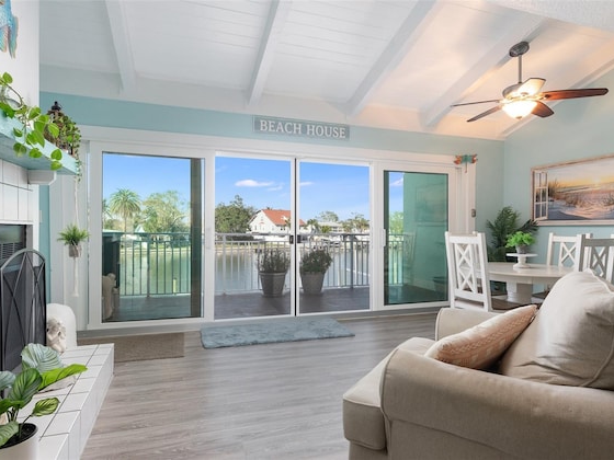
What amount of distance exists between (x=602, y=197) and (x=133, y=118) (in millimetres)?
5089

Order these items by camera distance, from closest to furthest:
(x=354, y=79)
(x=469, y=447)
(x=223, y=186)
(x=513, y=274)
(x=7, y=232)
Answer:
(x=469, y=447) < (x=7, y=232) < (x=513, y=274) < (x=354, y=79) < (x=223, y=186)

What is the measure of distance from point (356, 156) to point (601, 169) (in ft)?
8.76

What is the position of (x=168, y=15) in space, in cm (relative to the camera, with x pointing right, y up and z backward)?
(-116, 179, -274)

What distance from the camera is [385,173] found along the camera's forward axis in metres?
4.26

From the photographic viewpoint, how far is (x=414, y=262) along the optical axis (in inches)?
177

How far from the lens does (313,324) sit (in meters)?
3.73

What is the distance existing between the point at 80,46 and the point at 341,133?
8.97 ft

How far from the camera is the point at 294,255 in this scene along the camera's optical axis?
3944 millimetres

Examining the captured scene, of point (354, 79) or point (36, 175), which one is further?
point (354, 79)

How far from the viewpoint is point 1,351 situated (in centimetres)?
153

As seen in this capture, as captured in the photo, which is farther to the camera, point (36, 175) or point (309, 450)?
point (36, 175)

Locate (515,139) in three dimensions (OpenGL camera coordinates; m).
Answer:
(2.89, 1.25, -4.62)

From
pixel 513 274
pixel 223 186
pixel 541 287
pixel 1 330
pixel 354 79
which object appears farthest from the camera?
pixel 223 186

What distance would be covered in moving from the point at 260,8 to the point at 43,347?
2.82m

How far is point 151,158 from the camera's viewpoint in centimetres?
348

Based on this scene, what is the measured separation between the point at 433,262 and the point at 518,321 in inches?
133

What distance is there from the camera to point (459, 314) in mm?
1763

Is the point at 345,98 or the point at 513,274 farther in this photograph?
the point at 345,98

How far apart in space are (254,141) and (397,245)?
89.2 inches

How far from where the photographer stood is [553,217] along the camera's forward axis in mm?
4164

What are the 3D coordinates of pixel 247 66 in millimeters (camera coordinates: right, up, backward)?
(-611, 1673, -3367)

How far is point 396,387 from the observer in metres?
1.04
